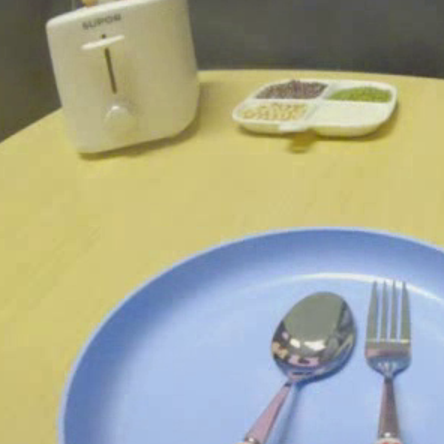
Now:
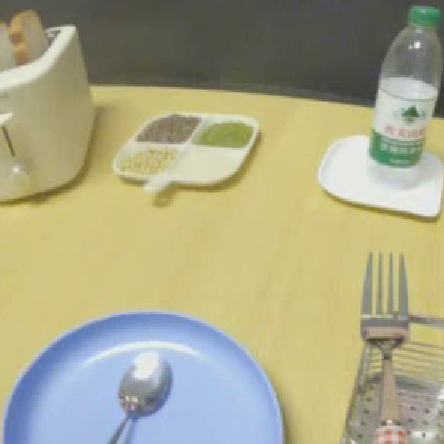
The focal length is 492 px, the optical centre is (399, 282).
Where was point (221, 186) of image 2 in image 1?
[369, 135]
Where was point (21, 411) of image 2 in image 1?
[105, 366]
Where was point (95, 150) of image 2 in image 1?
[204, 112]
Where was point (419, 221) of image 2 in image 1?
out of view
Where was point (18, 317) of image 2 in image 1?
[106, 265]
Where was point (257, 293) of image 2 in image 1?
out of view
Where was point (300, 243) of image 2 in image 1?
out of view
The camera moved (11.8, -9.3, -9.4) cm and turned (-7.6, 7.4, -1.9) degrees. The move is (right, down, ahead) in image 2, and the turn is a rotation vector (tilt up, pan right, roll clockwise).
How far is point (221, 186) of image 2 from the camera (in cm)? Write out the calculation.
In image 1: (369, 135)
Lens distortion: too large to triangulate
Depth by eye ≈ 50.3 cm
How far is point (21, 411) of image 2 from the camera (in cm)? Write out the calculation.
In image 1: (105, 366)
Lens distortion: too large to triangulate
Depth by eye ≈ 26.8 cm
